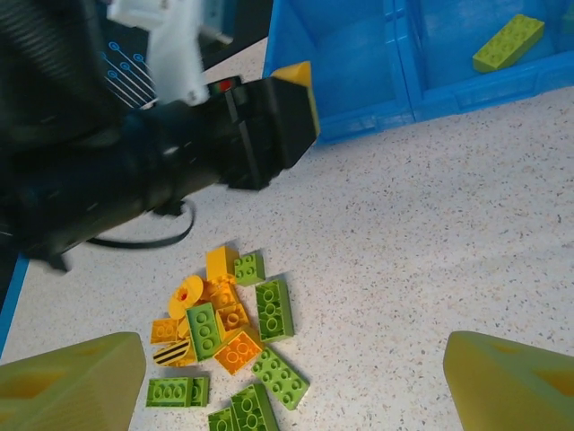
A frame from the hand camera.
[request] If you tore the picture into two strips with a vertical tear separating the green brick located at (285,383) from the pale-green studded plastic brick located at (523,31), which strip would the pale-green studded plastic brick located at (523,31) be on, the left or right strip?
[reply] right
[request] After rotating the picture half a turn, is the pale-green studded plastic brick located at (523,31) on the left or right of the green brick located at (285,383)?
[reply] left
